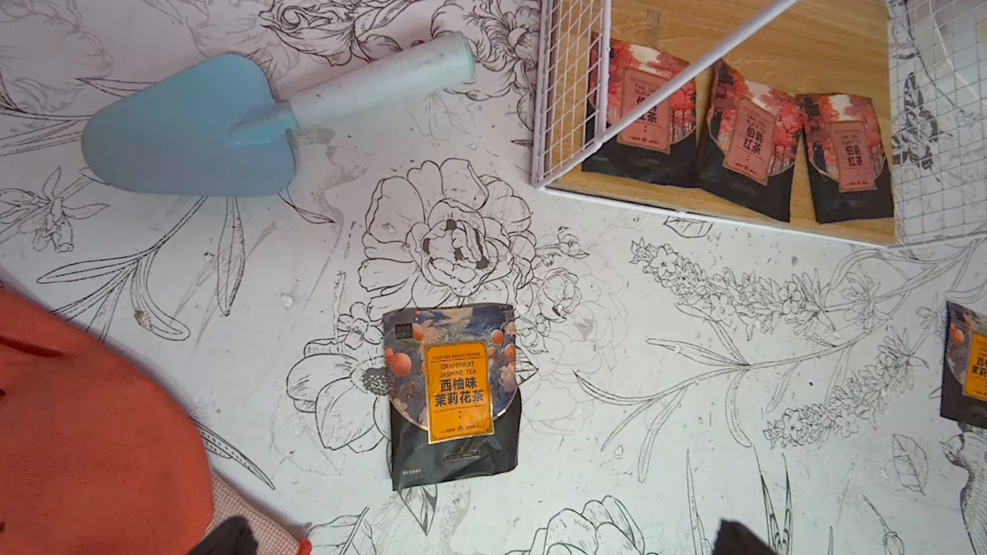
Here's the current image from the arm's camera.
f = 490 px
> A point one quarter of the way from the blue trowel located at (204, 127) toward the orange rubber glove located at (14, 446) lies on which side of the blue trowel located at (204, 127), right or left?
Left.
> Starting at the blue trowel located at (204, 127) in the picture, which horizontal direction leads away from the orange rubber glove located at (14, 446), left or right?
Right.
